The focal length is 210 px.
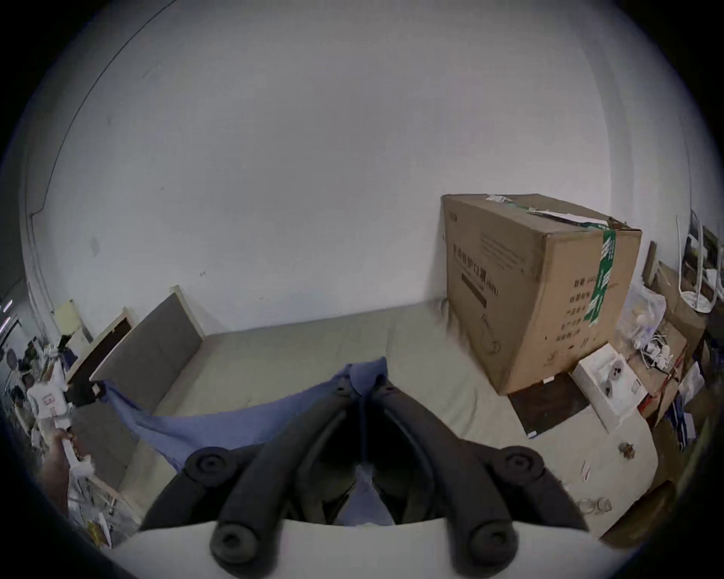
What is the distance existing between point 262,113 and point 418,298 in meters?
1.13

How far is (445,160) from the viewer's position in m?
0.74

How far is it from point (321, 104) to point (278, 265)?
0.74m

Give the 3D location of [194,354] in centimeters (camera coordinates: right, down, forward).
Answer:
(-101.9, 39.0, 100.2)

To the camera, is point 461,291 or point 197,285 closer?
point 461,291

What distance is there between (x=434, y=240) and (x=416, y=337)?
0.43m

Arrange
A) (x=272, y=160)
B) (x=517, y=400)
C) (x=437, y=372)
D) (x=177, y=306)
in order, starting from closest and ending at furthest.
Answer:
(x=517, y=400), (x=437, y=372), (x=272, y=160), (x=177, y=306)

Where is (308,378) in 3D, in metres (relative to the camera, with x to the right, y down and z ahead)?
(-0.200, 0.332, 0.746)

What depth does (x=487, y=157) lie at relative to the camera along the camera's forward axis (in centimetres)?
71.1

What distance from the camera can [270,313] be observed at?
1.09 meters

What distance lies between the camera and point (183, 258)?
921mm

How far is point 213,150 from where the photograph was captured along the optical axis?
0.68m

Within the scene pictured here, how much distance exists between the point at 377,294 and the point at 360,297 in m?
0.08

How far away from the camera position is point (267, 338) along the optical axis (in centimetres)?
101.9

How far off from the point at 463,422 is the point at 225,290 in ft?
4.00

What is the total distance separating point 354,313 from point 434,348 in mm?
451

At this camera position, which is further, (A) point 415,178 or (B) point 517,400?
(A) point 415,178

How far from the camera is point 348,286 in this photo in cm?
101.7

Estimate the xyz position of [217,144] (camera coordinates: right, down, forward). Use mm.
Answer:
(-651, -653, 672)

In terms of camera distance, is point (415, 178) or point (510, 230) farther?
point (415, 178)

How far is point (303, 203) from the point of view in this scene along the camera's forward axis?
0.83 meters

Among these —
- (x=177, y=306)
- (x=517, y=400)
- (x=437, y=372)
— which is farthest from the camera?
(x=177, y=306)

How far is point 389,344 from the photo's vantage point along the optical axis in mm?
831
